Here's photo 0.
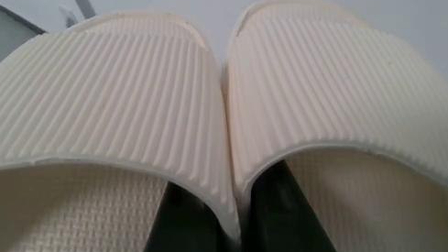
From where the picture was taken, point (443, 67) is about 274 millimeters away.
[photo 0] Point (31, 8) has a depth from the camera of 763 millimeters.
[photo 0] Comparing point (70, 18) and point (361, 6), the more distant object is point (70, 18).
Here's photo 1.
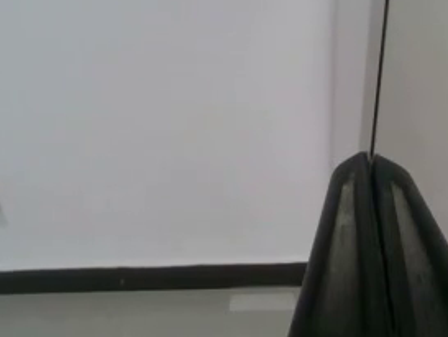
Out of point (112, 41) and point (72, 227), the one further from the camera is point (72, 227).
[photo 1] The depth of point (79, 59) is 641 millimeters.
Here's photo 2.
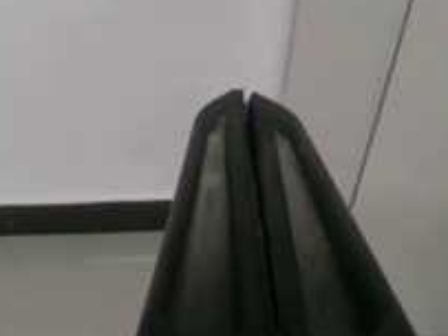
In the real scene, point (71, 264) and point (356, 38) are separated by 548 millimeters, point to point.
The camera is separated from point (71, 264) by 938 millimeters.
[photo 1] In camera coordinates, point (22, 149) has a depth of 736 millimeters.
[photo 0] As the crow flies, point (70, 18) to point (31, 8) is 171 millimeters.
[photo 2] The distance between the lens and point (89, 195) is 922 millimeters.
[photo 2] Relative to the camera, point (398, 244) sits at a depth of 641 millimeters.
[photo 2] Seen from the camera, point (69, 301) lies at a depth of 906 millimeters.
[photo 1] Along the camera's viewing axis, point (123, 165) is 740 millimeters out.
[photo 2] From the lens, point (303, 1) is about 694 millimeters away.
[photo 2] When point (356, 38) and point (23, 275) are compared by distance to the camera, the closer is point (356, 38).
